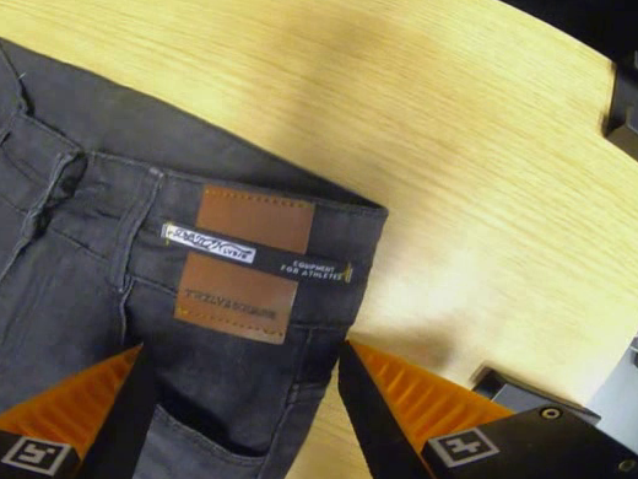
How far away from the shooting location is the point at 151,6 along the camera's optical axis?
0.178 m

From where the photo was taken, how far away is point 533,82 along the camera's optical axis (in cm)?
16.3

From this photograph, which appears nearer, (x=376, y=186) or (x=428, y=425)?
(x=428, y=425)

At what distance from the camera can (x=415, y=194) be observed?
0.164 meters

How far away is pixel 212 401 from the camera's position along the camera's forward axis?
14.8cm

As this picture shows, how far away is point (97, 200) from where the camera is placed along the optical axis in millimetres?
164

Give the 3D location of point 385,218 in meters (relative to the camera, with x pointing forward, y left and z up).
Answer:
(0.159, -0.028, 0.009)

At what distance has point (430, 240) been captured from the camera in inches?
6.39

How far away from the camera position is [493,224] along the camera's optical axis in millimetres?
161

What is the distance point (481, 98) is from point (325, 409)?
17.3 cm

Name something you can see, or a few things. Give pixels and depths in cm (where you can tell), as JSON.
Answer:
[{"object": "waist", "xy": [232, 252]}, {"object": "worktop", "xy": [428, 92], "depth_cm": 16.6}]

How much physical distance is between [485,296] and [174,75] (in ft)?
0.627

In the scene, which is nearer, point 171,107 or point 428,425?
point 428,425

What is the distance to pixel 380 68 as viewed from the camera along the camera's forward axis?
16.8cm

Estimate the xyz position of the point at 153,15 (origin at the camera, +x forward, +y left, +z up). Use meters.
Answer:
(0.178, 0.091, 0.147)

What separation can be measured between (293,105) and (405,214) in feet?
0.246

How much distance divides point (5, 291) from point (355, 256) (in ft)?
0.602
